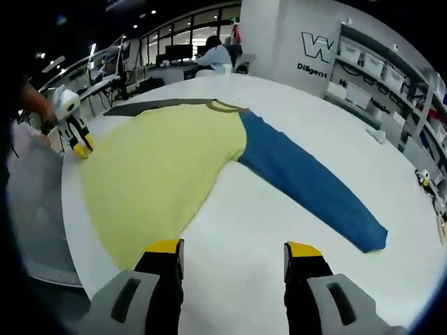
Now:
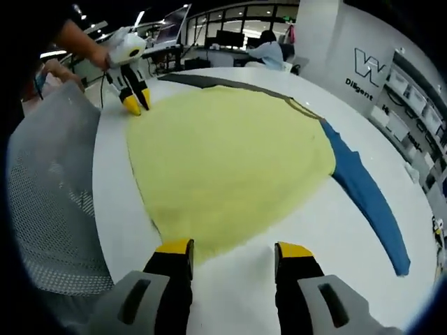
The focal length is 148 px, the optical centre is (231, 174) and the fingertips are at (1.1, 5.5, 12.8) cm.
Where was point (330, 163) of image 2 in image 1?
[241, 149]
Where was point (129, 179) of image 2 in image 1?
[87, 219]
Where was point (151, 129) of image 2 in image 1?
[98, 167]
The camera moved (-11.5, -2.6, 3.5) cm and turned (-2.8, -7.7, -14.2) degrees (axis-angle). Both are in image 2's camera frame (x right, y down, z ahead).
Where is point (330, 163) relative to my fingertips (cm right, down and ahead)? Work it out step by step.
Match in image 1: (241, 149)
Lens distortion: too large to triangulate
Depth by eye ≈ 20.5 cm
Right of the camera ≈ 16.2 cm
Down from the camera ≈ -1.8 cm
Offset = (right, down, depth) - fingertips = (16.2, -1.8, 20.5) - (1.1, 5.5, 12.8) = (15.1, -7.3, 7.7) cm
Between the fingers? no
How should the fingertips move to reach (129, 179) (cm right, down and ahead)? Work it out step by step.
Match in image 1: (87, 219)
Lens distortion: too large to triangulate
Depth by eye ≈ 15.0 cm
Right of the camera ≈ -12.5 cm
Down from the camera ≈ 0.7 cm
Offset = (right, down, depth) - fingertips = (-12.5, 0.7, 15.0) - (1.1, 5.5, 12.8) = (-13.6, -4.8, 2.2) cm
Between the fingers? no
